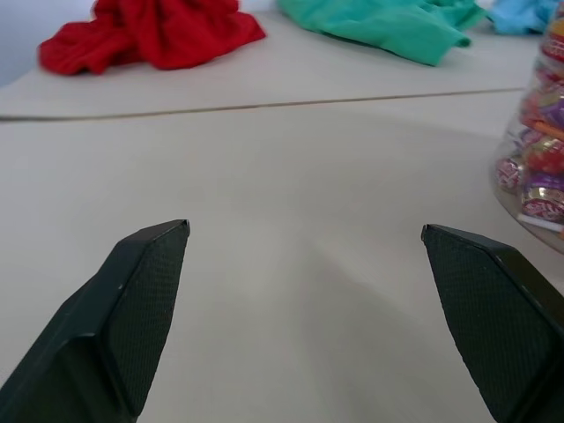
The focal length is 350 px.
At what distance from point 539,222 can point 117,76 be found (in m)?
0.376

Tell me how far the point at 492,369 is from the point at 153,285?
7.1cm

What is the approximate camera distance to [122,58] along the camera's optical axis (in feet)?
1.202

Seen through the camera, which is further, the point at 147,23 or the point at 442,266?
the point at 147,23

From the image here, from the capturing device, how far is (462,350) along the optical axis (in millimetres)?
79

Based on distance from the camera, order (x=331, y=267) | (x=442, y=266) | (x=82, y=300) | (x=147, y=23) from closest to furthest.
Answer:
(x=82, y=300) < (x=442, y=266) < (x=331, y=267) < (x=147, y=23)

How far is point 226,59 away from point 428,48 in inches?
8.70

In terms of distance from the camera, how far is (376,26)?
391mm

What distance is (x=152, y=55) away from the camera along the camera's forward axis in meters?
0.353

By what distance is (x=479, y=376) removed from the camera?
0.072m

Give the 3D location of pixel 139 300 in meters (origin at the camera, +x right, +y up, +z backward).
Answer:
(-0.027, -0.017, -0.067)

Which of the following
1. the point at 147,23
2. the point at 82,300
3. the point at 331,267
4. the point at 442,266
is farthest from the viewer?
the point at 147,23

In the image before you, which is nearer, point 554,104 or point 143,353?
point 143,353

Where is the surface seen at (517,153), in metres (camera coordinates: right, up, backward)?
(0.134, 0.034, -0.196)

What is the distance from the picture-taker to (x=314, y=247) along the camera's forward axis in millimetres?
170

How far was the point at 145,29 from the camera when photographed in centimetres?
34.7

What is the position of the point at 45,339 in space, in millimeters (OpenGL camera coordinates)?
(-39, -21, -57)

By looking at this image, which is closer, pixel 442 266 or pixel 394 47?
pixel 442 266

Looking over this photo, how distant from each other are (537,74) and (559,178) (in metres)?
0.054

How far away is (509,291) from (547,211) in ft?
0.494

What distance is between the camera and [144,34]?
0.347 metres

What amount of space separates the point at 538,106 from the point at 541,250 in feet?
0.250

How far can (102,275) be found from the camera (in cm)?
6.5
